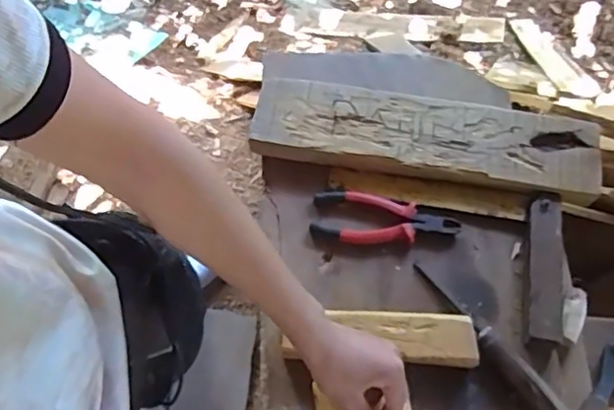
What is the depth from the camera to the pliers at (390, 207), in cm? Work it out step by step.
Opposite edges: (313, 204), (460, 224)
Physical size across the view: about 19.2 cm
Apparent size = sqrt((460 - 313)^2 + (224 - 204)^2) = 148 px
Focal length: about 590 px
Distance from the camera = focal length * physical size / apparent size = 590 * 19.2 / 148 = 76.5 cm
